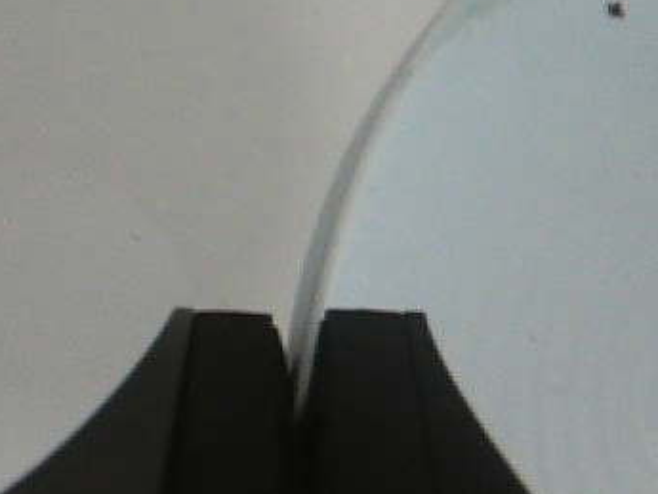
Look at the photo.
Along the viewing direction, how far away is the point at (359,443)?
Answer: 9.2 cm
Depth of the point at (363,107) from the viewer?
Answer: 32.9 cm
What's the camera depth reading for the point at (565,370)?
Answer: 16.2 cm
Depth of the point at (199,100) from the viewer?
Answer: 28.5 cm
